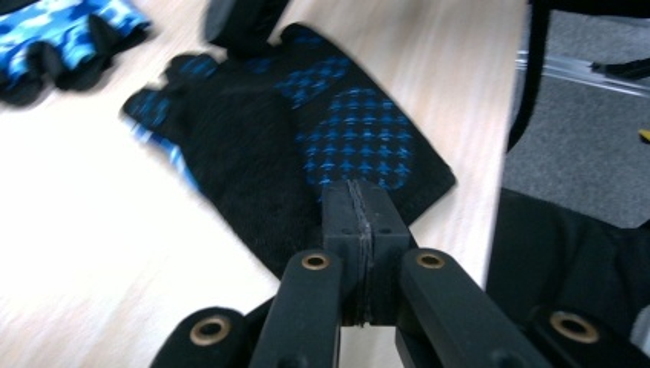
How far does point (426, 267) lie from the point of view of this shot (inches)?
2.6 in.

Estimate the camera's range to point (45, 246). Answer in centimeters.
11.7 cm.

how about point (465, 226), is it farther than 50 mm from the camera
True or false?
True.

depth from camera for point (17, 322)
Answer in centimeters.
10.5 cm.

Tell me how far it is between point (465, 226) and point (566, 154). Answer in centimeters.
96.9 cm.

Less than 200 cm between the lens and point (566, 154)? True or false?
True.

